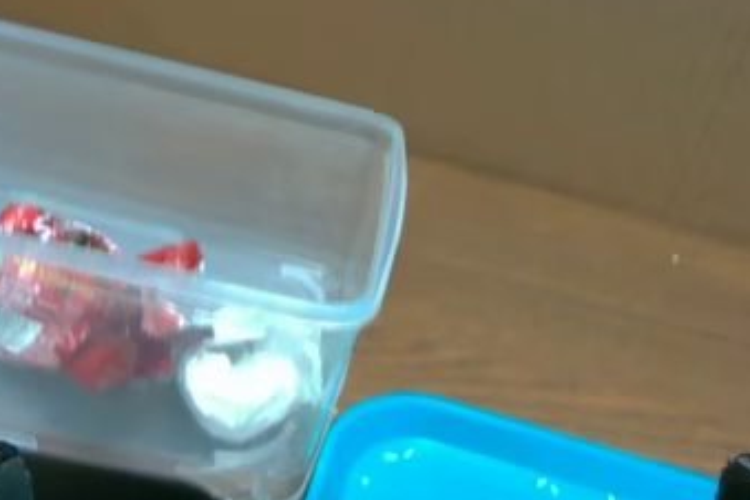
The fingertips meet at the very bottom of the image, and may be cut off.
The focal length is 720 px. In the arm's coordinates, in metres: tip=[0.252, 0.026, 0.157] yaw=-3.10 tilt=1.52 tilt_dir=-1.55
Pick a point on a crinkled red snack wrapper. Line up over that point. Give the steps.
Crinkled red snack wrapper: at (56, 317)
Spot straight below the gripper: below the picture
Error right in the picture ≈ -0.088 m
Error up in the picture ≈ 0.132 m
Picture right, in the arm's axes = (cos(yaw), sin(yaw)) = (cos(-3.10), sin(-3.10)) = (-0.999, -0.042)
Picture up, in the arm's axes = (-sin(yaw), cos(yaw)) = (0.042, -0.999)
Move = error right * picture right + error up * picture up = -0.088 * (-0.999, -0.042) + 0.132 * (0.042, -0.999) = (0.093, -0.128) m
Target = tip + move = (0.252, 0.026) + (0.093, -0.128) = (0.345, -0.102) m
Length of the move = sqrt(0.093^2 + (-0.128)^2) = 0.158 m
Already lined up (within 0.02 m)? 0.158 >= 0.02, so no
